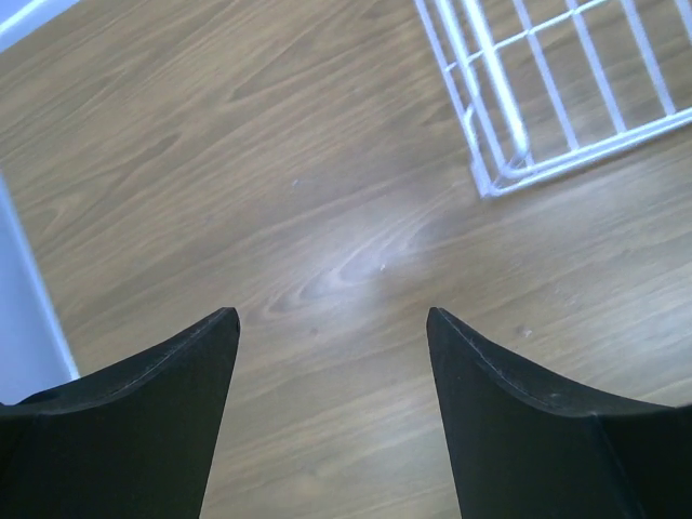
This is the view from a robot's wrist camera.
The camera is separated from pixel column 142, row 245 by 36 cm.
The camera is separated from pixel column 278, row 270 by 33 cm.
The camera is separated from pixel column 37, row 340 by 39 cm.
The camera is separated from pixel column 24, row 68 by 38 cm.
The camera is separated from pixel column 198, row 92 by 35 cm.
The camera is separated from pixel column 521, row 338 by 30 cm.
